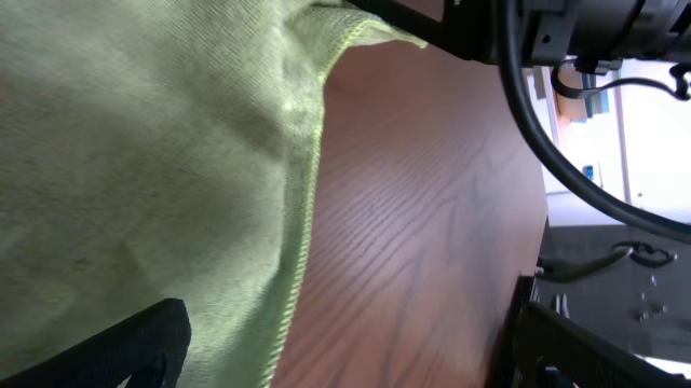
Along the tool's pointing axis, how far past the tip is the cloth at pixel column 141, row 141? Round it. The gripper's remaining advance to be level with the cloth at pixel column 141, row 141 is 0.04 m.
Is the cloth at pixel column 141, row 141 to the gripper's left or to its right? Relative to the gripper, the cloth at pixel column 141, row 141 is on the left.
